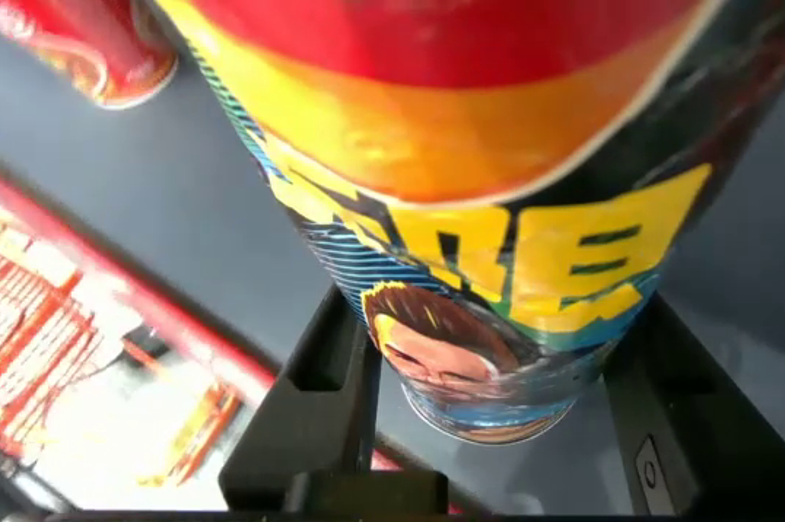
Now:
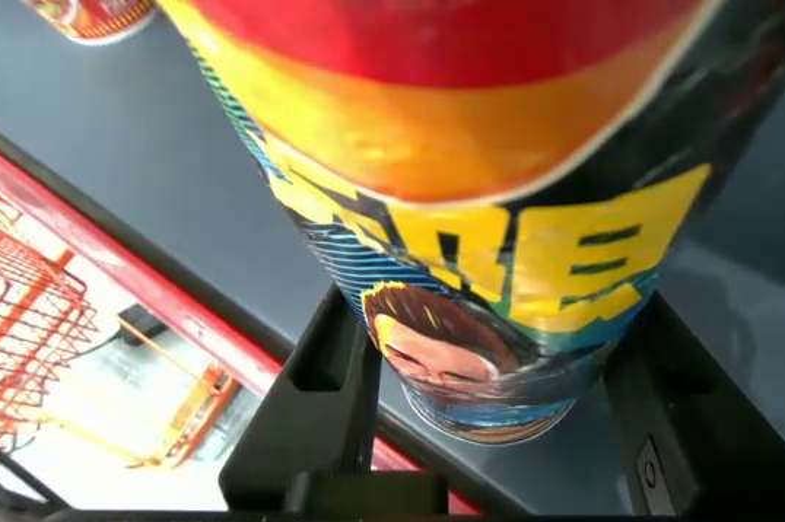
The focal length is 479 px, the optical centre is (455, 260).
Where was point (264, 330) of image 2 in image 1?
[269, 356]
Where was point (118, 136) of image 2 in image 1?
[140, 185]
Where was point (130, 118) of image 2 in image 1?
[150, 170]
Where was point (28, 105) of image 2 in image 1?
[59, 158]
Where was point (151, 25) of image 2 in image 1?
[172, 81]
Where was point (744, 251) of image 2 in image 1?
[674, 284]
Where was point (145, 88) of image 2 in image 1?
[162, 142]
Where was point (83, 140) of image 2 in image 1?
[109, 189]
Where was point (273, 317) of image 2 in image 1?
[277, 345]
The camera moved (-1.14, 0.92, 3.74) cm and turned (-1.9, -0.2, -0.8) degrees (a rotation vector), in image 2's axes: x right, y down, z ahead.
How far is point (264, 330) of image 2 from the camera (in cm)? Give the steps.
In image 1: (269, 356)
Lens distortion: small
Without the rotation = (269, 356) rotated by (1.9, 0.2, 0.8) degrees = (271, 337)
Parallax in x = 271 − 264 = 7 px, too small to triangulate
Estimated depth ≈ 21.0 cm
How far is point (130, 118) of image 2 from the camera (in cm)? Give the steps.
In image 1: (150, 170)
Lens distortion: small
Without the rotation = (150, 170) rotated by (1.9, 0.2, 0.8) degrees = (152, 149)
Parallax in y = 149 − 118 = 31 px
Pixels from centre = 149 − 260 = -111 px
Depth = (focal length × move down − pixels from centre × move ahead) / parallax = (479 × 0.92 − (-111) × 3.74) / 31 = (440.68 − (-415.14)) / 31 = 855.82 / 31 = 27.6 cm
